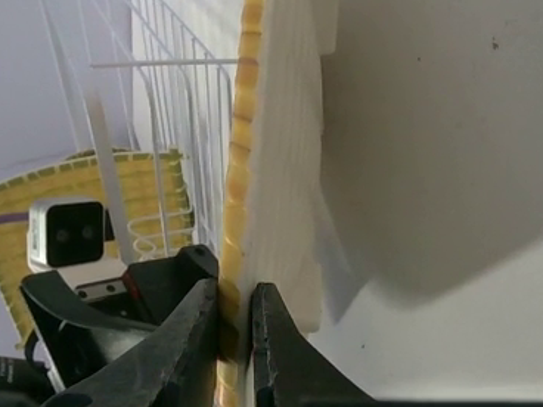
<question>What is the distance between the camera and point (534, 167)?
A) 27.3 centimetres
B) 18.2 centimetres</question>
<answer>B)</answer>
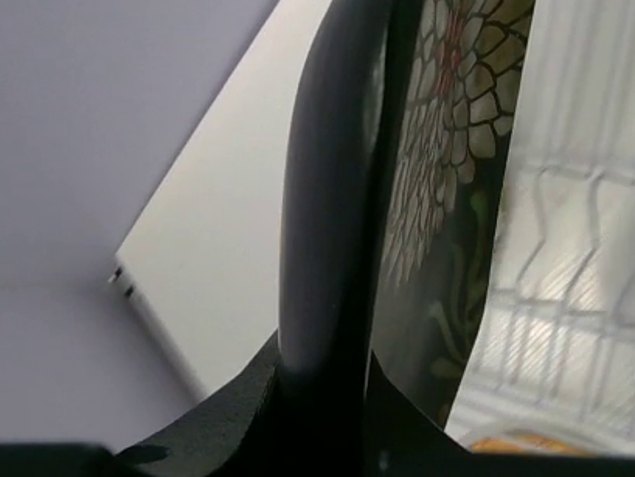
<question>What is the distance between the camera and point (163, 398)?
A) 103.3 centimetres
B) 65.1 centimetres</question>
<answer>B)</answer>
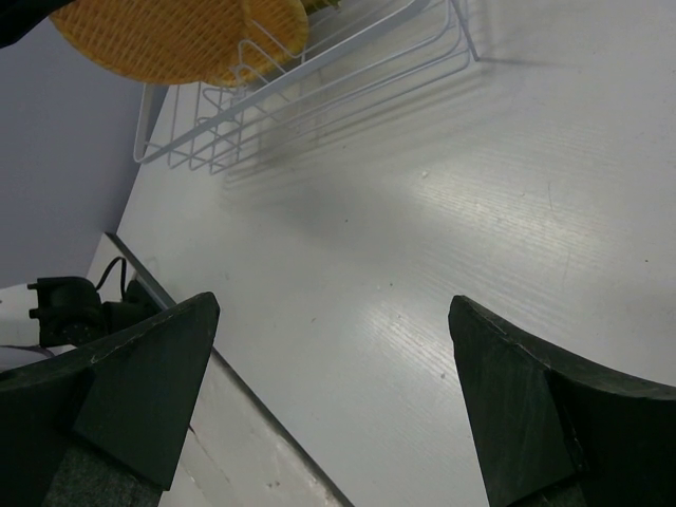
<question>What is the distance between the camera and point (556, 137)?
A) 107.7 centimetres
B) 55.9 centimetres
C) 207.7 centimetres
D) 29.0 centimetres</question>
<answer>D)</answer>
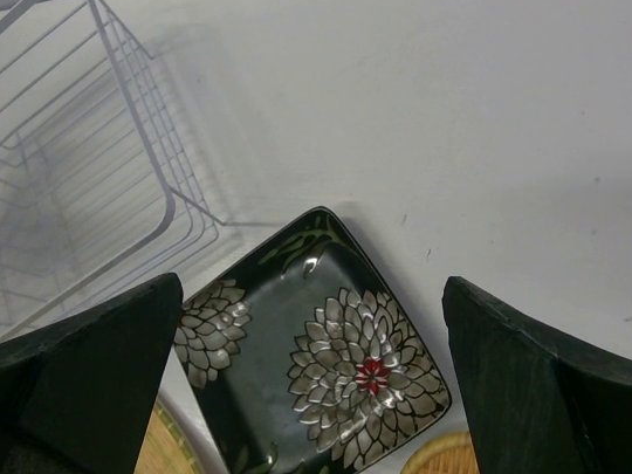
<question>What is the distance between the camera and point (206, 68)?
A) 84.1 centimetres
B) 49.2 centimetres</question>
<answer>B)</answer>
